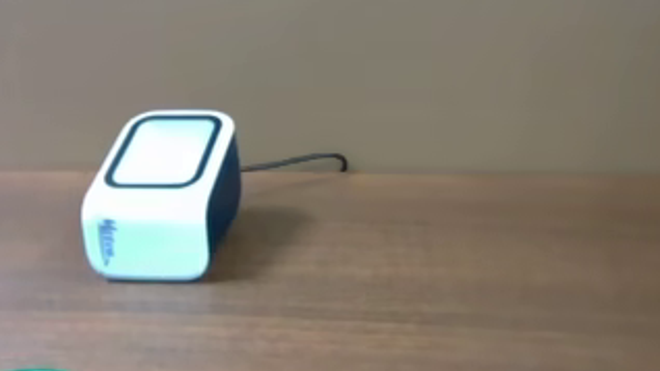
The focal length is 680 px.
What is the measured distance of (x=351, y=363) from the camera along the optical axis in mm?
397

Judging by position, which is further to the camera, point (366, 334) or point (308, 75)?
point (308, 75)

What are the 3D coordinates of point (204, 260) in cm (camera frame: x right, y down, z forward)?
(-8.6, 5.2, 48.9)

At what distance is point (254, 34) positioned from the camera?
614mm

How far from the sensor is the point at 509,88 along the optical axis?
586 millimetres

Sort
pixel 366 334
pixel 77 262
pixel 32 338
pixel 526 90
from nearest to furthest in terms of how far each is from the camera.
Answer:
pixel 366 334 → pixel 32 338 → pixel 77 262 → pixel 526 90

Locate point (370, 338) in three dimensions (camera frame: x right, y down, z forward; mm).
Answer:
(26, 95, 418)

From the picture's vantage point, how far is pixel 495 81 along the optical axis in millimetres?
587

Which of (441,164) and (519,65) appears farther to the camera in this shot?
(441,164)

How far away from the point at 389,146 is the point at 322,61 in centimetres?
9.9

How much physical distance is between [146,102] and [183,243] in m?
0.228

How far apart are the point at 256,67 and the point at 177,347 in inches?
11.31

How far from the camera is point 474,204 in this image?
22.54 inches

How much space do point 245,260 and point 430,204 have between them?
16.6 centimetres

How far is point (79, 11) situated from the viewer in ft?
2.094

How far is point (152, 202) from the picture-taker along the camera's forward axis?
1.590 feet

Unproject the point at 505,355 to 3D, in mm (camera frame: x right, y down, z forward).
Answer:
(105, 101, 389)

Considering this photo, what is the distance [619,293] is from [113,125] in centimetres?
49.2

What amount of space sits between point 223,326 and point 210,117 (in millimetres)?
181

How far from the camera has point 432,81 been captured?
0.599 m

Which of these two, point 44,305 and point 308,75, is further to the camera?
point 308,75

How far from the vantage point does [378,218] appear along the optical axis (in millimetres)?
564

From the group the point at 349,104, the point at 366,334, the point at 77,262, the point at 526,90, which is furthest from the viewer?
the point at 349,104
